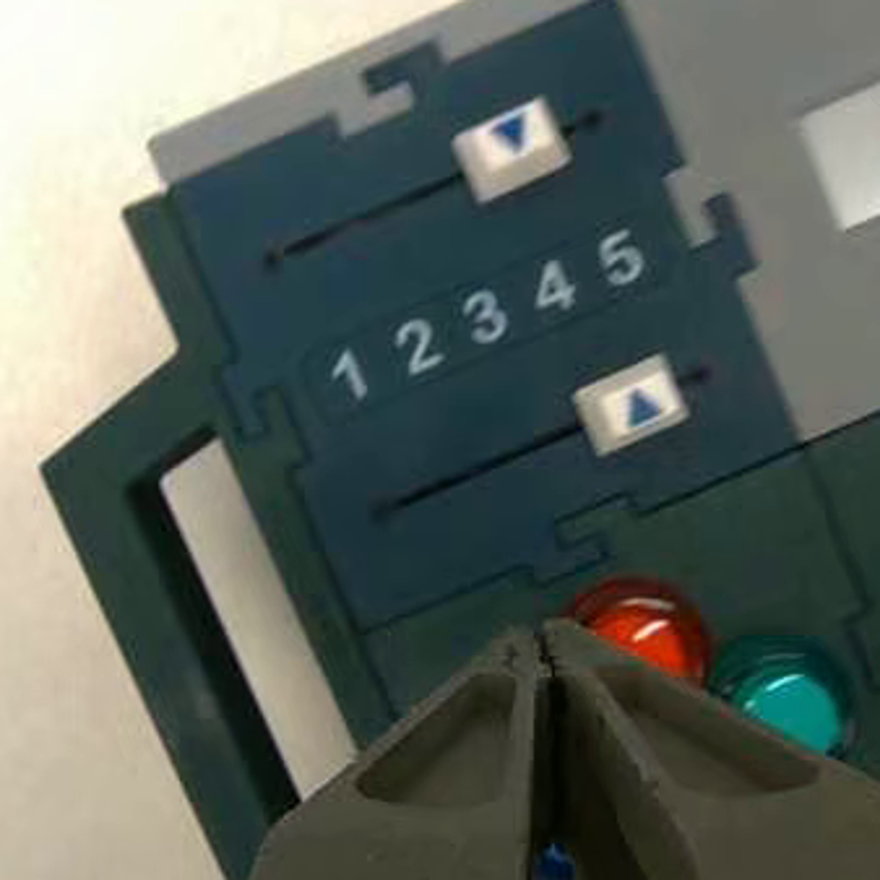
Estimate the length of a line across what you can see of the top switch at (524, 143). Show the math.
Real size ≈ 1.9 cm
Endpoints: (465, 171), (557, 129)
Apparent size = √((557 − 465)² + (171 − 129)²) = 101 px
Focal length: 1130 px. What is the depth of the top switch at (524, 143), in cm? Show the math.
Distance from the camera = focal length × real size / apparent size = 1130 × 1.9 / 101 = 21.3 cm
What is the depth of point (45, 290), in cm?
31.1
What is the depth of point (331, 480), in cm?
23.3
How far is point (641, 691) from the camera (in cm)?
11.1
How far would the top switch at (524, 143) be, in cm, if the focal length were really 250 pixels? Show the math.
Distance from the camera = focal length × real size / apparent size = 250 × 1.9 / 101 = 4.7 cm
